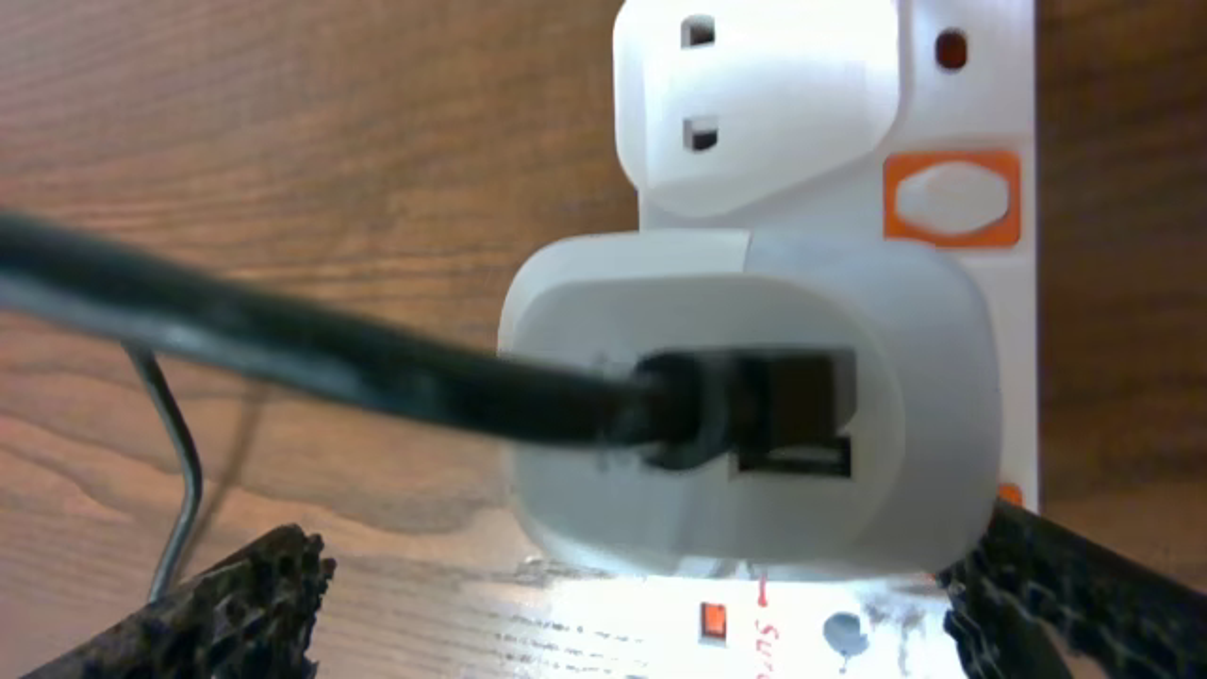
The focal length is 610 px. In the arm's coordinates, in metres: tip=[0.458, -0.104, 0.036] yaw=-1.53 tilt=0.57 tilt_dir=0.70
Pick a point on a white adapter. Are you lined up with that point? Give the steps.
White adapter: pixel (755, 519)
Spot straight below the gripper: (596, 561)
Gap right in the image ≈ 0.026 m
Gap up in the image ≈ 0.012 m
Image right, in the arm's axes = (cos(yaw), sin(yaw)) = (cos(-1.53), sin(-1.53)) = (0.041, -0.999)
Image up, in the arm's axes = (-sin(yaw), cos(yaw)) = (0.999, 0.041)
Move = gap right * image right + gap up * image up = 0.026 * (0.041, -0.999) + 0.012 * (0.999, 0.041) = (0.013, -0.025) m
Goal = tip + move = (0.458, -0.104) + (0.013, -0.025) = (0.471, -0.129) m
Length of the move = sqrt(0.013^2 + (-0.025)^2) = 0.028 m
Lined up (within 0.02 m)? 0.028 >= 0.02, so no
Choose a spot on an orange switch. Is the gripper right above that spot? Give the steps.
Orange switch: pixel (953, 197)
Spot straight below the gripper: (596, 561)
Gap right in the image ≈ 0.052 m
Gap up in the image ≈ 0.058 m
Image right, in the arm's axes = (cos(yaw), sin(yaw)) = (cos(-1.53), sin(-1.53)) = (0.041, -0.999)
Image up, in the arm's axes = (-sin(yaw), cos(yaw)) = (0.999, 0.041)
Move = gap right * image right + gap up * image up = 0.052 * (0.041, -0.999) + 0.058 * (0.999, 0.041) = (0.060, -0.050) m
Goal = tip + move = (0.458, -0.104) + (0.060, -0.050) = (0.518, -0.154) m
Length of the move = sqrt(0.060^2 + (-0.050)^2) = 0.078 m
Lined up (within 0.02 m)? 0.078 >= 0.02, so no
